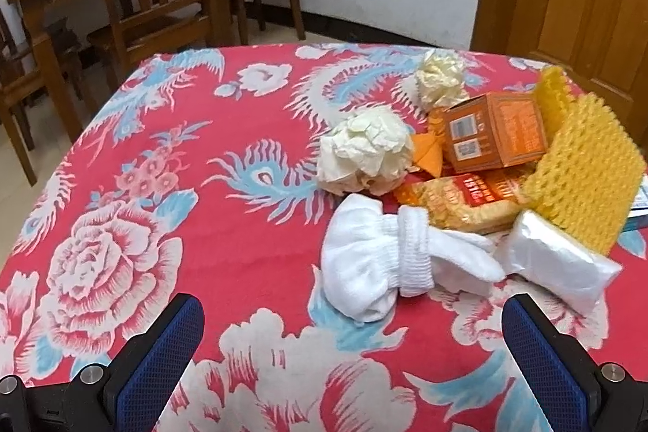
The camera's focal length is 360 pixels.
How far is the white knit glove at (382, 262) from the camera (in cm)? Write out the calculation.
Actual size: about 8.4 cm
Edge pixels: (321, 249), (491, 286)
Size in the image = sqrt((491 - 321)^2 + (286 - 249)^2) = 174 px
Distance = focal length * actual size / size in the image = 360 * 8.4 / 174 = 17.4 cm
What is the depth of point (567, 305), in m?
0.174
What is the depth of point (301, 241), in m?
0.204
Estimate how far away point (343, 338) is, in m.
0.163
